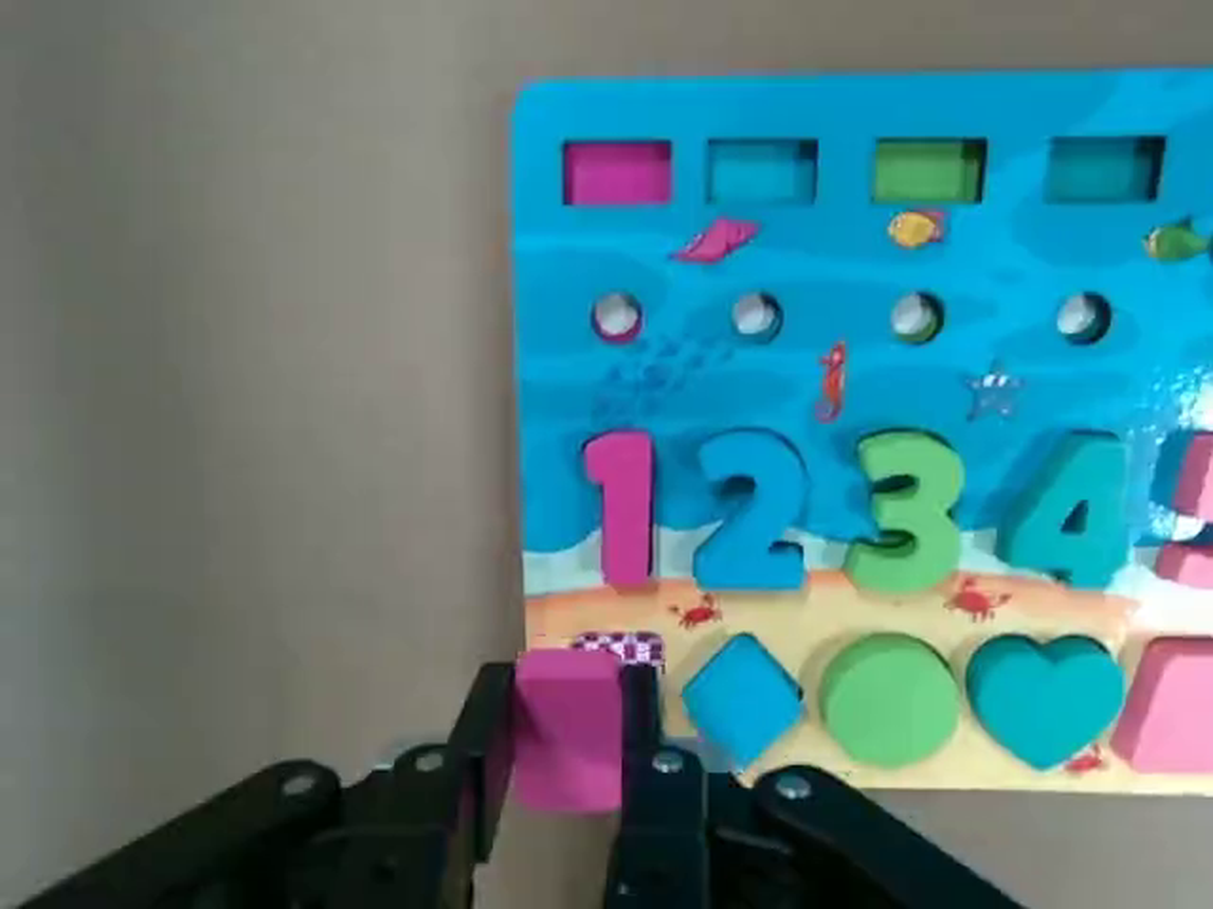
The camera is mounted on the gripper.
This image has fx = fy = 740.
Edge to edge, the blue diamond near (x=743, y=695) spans 0.028 meters.
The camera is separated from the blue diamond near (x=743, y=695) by 0.188 meters.
